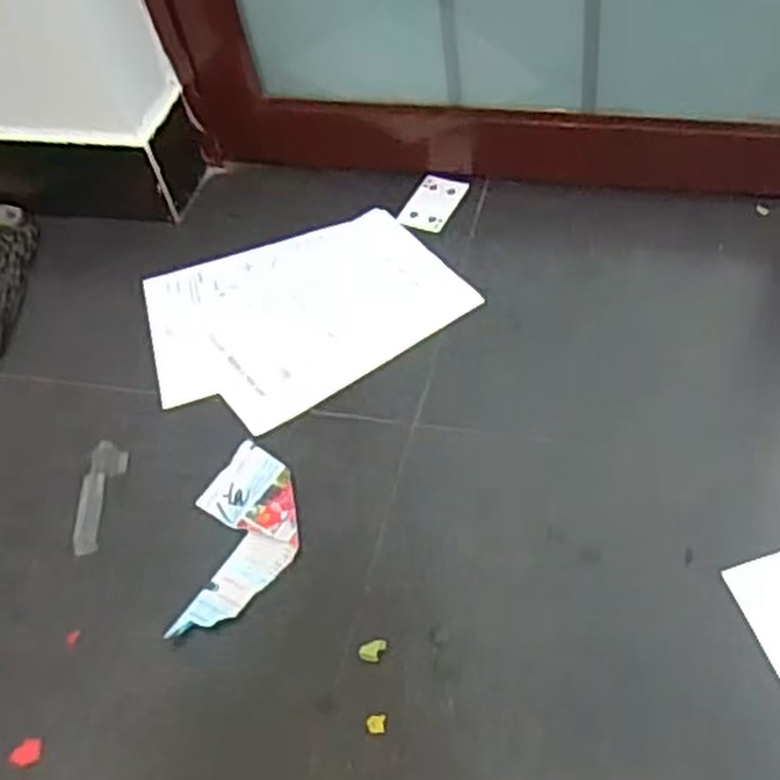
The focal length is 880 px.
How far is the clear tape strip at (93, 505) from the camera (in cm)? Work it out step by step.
Opposite edges: (114, 444), (76, 556)
True span ≈ 11.4 cm
Span in pixels = √((114 − 76)² + (556 − 444)²) = 118 px
Depth = focal length × true span ÷ span in pixels = 880 × 11.4 ÷ 118 = 85.0 cm
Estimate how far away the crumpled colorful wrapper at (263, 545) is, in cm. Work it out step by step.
Opposite edges: (252, 441), (207, 628)
True span ≈ 17.6 cm
Span in pixels = √((252 − 207)² + (628 − 441)²) = 192 px
Depth = focal length × true span ÷ span in pixels = 880 × 17.6 ÷ 192 = 80.7 cm
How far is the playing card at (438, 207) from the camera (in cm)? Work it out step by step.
Opposite edges: (451, 178), (415, 229)
True span ≈ 7.6 cm
Span in pixels = √((451 − 415)² + (229 − 178)²) = 62 px
Depth = focal length × true span ÷ span in pixels = 880 × 7.6 ÷ 62 = 107.9 cm
